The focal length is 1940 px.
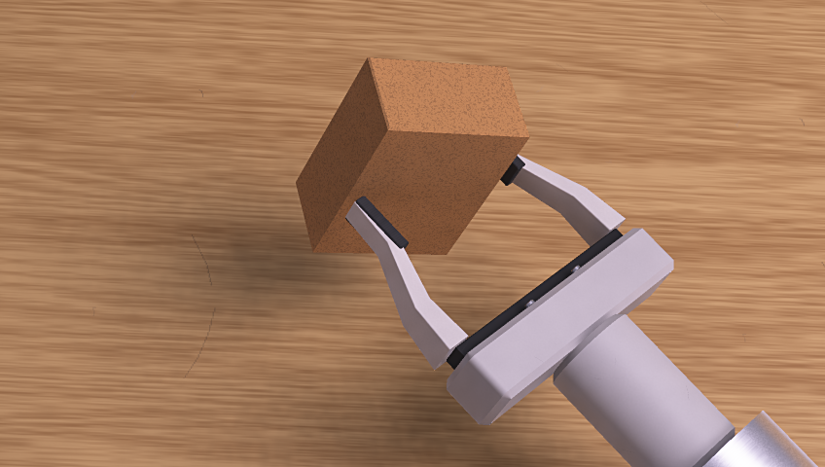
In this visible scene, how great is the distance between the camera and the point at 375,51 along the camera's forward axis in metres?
1.044

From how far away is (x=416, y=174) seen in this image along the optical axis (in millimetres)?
841

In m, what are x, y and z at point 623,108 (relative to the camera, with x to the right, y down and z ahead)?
(0.112, -0.067, 1.035)

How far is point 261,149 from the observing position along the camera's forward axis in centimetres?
100.3

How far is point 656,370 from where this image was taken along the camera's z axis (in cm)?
82.1

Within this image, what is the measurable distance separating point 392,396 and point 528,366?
139mm

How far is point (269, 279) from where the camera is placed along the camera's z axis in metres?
0.961

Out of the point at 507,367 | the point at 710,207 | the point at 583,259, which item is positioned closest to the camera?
the point at 507,367

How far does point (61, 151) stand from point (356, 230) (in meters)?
0.223

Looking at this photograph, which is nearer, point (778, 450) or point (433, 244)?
point (778, 450)

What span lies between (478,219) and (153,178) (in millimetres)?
167

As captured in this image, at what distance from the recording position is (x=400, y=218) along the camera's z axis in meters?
0.868

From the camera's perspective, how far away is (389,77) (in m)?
0.824

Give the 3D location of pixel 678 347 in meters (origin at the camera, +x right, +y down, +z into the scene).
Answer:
(0.131, 0.056, 0.957)

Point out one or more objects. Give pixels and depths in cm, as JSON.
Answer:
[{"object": "box", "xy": [412, 153], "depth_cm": 82.6}]

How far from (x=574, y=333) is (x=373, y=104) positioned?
130mm

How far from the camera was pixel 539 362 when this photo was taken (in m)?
0.809
